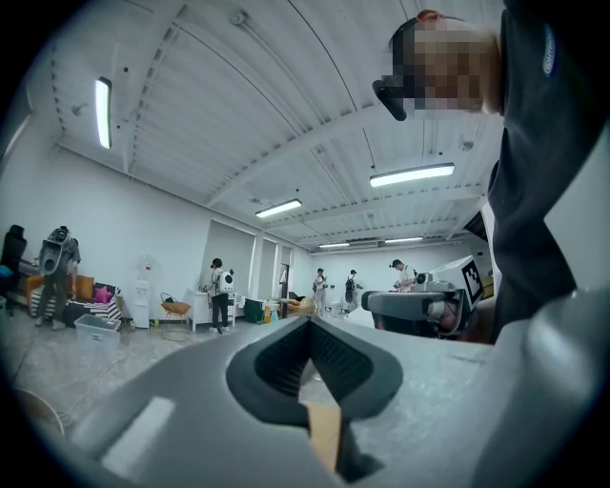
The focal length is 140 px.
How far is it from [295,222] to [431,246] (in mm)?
4763

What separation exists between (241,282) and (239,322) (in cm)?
109.9

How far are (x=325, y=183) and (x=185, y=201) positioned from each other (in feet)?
9.98

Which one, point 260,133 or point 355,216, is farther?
point 355,216

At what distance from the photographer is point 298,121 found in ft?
4.22

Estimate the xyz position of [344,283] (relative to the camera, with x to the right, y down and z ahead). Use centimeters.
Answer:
(150.3, 150.8, 547.7)

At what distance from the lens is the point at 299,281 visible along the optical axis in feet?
18.47

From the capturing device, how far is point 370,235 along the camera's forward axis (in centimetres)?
422.9

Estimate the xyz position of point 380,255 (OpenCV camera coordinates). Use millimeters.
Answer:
(2756, 386, 4981)

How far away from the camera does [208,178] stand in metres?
2.24

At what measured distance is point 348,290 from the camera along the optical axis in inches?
195.94

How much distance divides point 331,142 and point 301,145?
0.40 meters

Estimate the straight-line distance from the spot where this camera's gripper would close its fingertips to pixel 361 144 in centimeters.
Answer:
204.7

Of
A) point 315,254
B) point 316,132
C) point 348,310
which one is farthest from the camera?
point 315,254

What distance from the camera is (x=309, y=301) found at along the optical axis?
430.3 cm

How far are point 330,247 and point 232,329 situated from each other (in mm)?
4336

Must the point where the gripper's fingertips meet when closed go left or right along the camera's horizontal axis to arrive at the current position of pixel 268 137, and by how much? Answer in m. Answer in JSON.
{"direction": "left", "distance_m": 0.483}

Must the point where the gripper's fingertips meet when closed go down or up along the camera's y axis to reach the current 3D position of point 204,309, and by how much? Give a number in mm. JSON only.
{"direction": "down", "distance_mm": 1217}

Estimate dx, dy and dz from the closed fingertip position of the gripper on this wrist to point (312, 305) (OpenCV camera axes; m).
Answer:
(0.165, 1.805, 4.134)

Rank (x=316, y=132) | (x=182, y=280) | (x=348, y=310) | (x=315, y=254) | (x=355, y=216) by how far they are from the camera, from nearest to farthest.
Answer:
(x=316, y=132), (x=182, y=280), (x=355, y=216), (x=348, y=310), (x=315, y=254)

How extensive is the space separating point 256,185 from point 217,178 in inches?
29.46

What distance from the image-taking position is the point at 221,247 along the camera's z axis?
132.07 inches

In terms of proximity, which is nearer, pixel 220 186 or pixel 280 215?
pixel 220 186

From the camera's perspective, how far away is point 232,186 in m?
2.23

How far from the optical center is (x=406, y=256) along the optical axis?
179.74 inches

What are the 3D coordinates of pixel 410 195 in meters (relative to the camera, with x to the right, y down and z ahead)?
(1.991, -0.956, 2.327)

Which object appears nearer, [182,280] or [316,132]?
[316,132]
